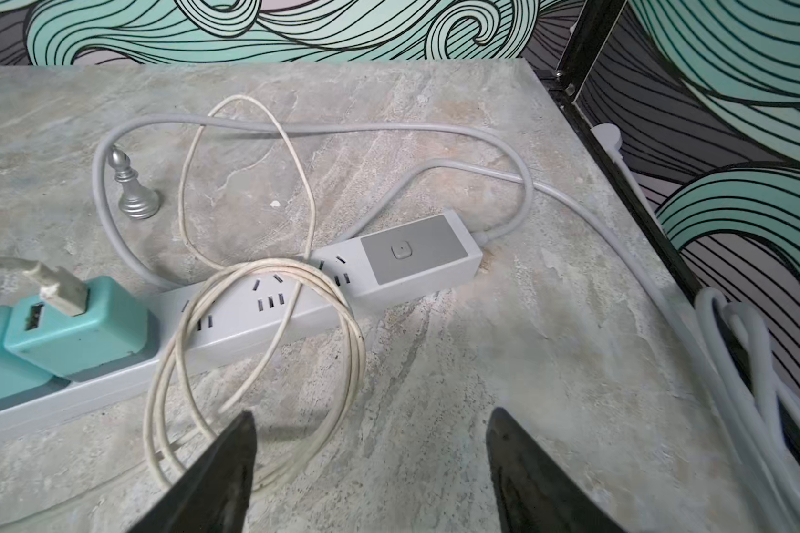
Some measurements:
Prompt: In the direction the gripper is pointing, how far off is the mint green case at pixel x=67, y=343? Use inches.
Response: 1.9 inches

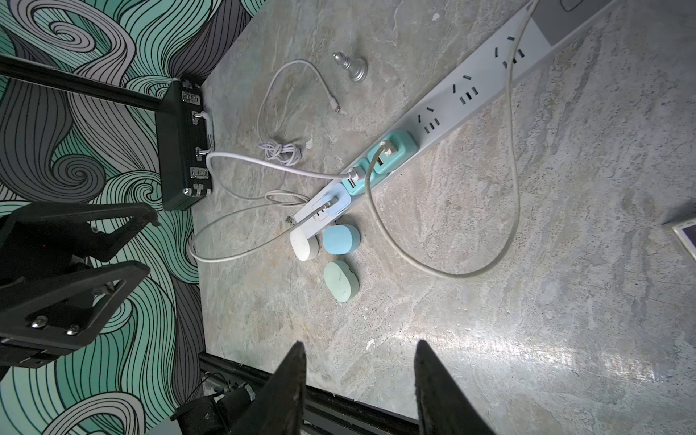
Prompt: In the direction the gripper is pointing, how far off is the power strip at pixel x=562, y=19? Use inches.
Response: 7.4 inches

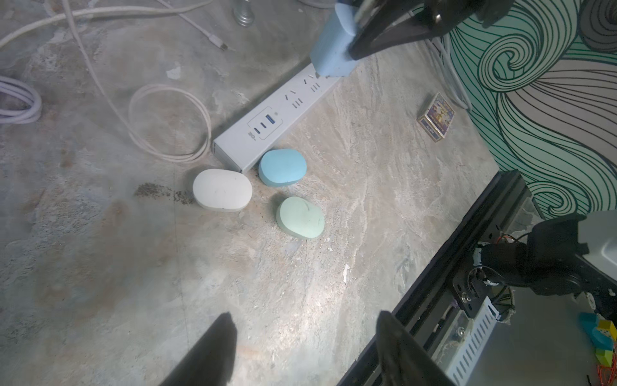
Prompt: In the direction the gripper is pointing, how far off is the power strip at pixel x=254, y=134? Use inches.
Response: 7.5 inches

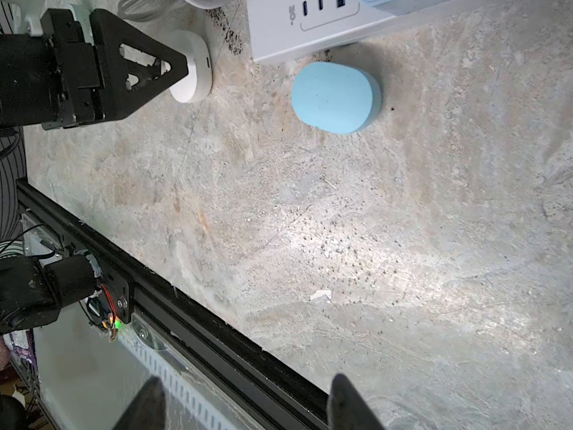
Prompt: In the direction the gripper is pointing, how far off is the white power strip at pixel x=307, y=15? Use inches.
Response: 7.4 inches

